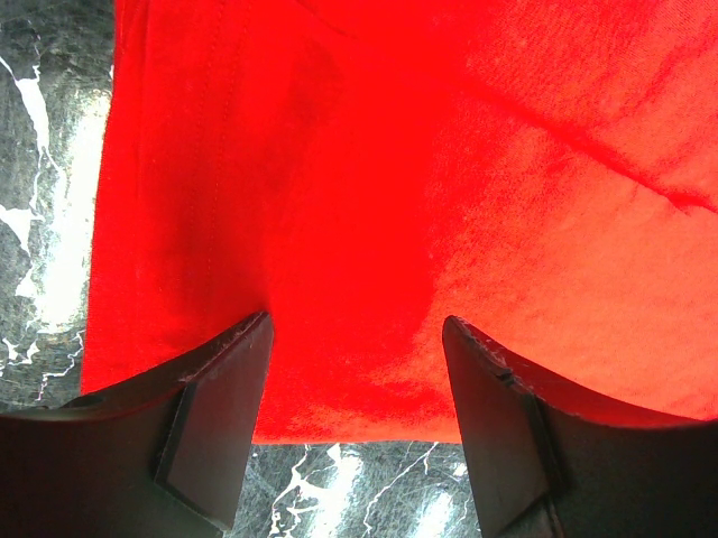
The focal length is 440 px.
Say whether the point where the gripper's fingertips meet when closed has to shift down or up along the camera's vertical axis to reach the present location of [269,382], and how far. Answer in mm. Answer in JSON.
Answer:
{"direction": "down", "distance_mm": 21}

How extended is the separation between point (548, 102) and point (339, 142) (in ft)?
0.253

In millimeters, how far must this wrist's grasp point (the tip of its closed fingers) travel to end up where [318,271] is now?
24

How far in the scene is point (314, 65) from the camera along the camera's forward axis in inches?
5.00

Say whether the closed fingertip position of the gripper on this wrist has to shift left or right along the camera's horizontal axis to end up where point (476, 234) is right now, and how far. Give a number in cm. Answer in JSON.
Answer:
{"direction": "right", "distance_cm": 4.5}

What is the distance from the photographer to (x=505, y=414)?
9.1cm

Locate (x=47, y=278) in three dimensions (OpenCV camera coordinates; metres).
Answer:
(-0.092, 0.002, 0.127)

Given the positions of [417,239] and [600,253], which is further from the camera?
[600,253]

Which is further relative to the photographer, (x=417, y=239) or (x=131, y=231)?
(x=417, y=239)

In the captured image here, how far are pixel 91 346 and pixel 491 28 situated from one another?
16.2 centimetres

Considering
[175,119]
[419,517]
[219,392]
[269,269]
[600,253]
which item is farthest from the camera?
[419,517]

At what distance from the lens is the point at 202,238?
135mm

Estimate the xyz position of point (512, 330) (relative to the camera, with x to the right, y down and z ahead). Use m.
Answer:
(0.064, 0.024, 0.184)

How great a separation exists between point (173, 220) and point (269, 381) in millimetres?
67

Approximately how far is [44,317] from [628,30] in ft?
0.708

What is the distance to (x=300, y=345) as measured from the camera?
15.8 cm

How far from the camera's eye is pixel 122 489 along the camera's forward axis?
6.1cm

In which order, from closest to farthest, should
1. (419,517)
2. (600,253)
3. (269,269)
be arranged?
(269,269), (600,253), (419,517)

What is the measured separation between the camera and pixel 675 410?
241 millimetres

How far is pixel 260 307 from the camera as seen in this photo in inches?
5.87

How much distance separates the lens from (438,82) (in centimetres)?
13.9

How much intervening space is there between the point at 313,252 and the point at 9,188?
8.6cm

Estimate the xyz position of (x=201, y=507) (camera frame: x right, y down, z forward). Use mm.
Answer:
(-33, 49, 90)

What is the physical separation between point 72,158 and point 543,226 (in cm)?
16.0

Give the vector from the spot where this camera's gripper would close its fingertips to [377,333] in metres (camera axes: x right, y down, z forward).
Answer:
(0.008, 0.004, 0.016)

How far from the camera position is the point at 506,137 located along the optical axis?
0.152 meters
